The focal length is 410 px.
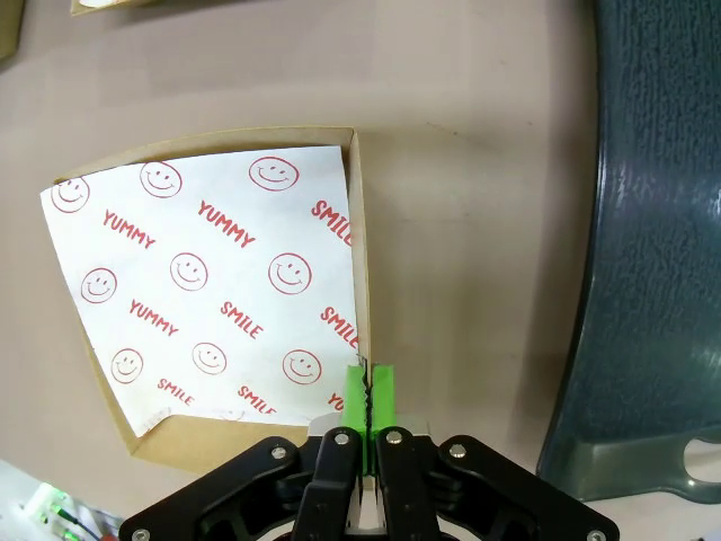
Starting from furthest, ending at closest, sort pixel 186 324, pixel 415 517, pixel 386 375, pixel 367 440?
1. pixel 186 324
2. pixel 386 375
3. pixel 367 440
4. pixel 415 517

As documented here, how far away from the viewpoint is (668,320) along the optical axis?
0.146 meters

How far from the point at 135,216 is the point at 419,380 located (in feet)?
0.445

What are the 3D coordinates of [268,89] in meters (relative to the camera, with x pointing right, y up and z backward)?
(-0.037, 0.072, -0.142)

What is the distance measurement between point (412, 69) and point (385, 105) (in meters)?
0.017

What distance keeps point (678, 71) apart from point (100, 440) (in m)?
0.367

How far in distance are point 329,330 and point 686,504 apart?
10.67 inches

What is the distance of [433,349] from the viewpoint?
0.167 meters

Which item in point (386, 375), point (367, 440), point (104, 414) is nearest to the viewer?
point (367, 440)

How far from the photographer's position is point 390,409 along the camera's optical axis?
11.7cm

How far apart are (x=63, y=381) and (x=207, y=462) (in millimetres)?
122

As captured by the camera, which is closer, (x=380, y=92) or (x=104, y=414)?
(x=380, y=92)

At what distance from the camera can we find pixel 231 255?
0.473ft

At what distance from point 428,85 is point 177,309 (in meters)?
0.132

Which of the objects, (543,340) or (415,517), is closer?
(415,517)

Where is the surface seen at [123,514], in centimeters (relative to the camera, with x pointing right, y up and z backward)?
(-18.6, -18.0, -23.7)

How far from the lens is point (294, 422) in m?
0.175

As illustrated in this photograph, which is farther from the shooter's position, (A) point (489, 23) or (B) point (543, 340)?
(B) point (543, 340)

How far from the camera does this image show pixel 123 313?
0.158 meters

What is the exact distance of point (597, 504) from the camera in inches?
7.40

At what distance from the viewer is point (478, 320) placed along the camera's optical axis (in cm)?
16.1

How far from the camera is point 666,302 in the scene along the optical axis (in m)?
0.144

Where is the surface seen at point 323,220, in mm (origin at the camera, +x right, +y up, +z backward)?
(-14, 20, -137)
